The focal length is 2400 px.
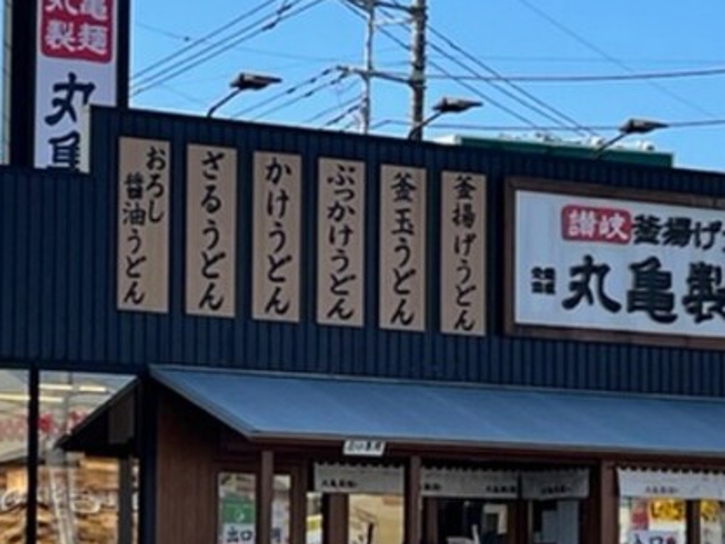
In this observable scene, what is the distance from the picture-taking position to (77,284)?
2204 cm

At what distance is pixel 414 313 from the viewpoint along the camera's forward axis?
78.3ft

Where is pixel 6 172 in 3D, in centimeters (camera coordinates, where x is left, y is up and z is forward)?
(323, 90, 2183)

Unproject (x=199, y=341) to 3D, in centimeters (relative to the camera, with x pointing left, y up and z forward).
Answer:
(154, -66, 2263)

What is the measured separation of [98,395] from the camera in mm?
22076

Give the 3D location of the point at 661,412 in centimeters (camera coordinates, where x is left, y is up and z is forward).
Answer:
(-308, -145, 2469)

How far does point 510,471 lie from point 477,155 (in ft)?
10.6

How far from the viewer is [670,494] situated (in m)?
23.9

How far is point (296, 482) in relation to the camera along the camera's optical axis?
909 inches

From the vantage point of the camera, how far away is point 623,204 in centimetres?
2521

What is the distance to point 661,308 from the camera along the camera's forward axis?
83.4 ft

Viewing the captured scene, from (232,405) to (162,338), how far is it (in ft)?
4.87

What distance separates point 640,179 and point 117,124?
598 centimetres

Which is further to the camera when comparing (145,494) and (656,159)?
(656,159)

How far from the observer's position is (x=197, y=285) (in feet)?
74.3

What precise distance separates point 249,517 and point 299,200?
309cm

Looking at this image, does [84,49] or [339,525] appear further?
[84,49]

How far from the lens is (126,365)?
22.2 meters

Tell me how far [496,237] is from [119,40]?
251 inches

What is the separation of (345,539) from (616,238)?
174 inches

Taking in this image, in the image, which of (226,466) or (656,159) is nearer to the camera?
(226,466)
